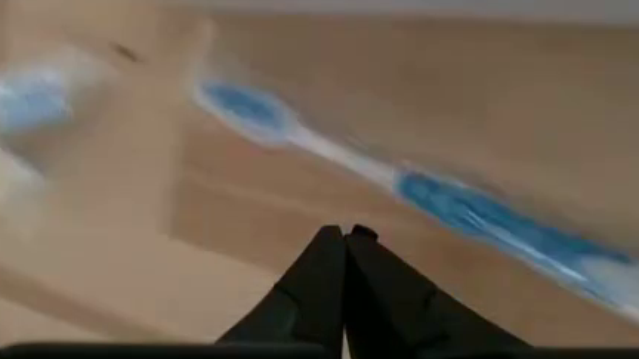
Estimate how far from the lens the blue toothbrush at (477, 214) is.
13.7 cm

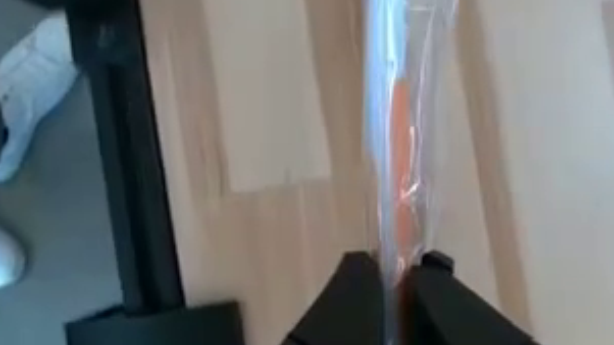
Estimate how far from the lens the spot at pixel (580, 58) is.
19.2 cm

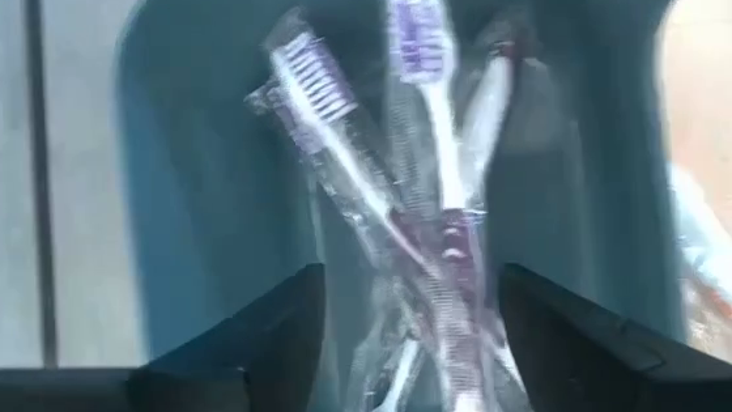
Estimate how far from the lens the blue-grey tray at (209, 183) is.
14.2 cm

